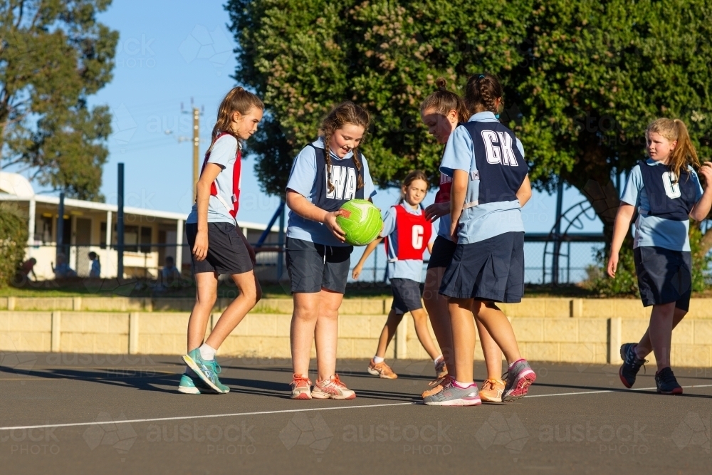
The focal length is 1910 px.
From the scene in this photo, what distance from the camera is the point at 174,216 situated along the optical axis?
78.6m

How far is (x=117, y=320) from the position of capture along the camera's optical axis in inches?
998

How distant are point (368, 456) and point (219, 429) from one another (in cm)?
156

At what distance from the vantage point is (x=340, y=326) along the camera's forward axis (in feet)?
78.0

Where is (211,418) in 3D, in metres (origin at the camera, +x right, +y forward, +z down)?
(-0.77, 10.23, 0.97)

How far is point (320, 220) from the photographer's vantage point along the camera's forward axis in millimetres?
11969

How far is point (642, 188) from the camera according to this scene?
14219mm

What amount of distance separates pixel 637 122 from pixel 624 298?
3188 millimetres

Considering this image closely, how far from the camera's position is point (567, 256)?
128 ft

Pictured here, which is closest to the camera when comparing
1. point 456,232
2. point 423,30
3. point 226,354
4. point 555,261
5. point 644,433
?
point 644,433

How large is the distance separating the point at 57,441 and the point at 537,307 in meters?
18.1

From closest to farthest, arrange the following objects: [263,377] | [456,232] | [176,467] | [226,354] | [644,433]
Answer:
[176,467]
[644,433]
[456,232]
[263,377]
[226,354]

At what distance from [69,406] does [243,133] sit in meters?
2.90

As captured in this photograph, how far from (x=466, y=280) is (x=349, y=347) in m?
12.4

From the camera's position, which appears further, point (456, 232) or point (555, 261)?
point (555, 261)

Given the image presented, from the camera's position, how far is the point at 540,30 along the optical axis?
95.2ft

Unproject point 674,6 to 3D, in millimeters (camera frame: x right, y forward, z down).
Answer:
(4647, 27859, -3375)

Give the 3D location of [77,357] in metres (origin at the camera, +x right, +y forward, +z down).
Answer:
(-3.44, 23.62, 1.48)

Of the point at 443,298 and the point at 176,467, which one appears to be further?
the point at 443,298

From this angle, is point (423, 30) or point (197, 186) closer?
point (197, 186)

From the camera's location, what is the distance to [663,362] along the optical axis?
1405 cm

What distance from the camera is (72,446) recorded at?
27.1 feet

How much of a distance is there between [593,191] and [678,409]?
21624mm
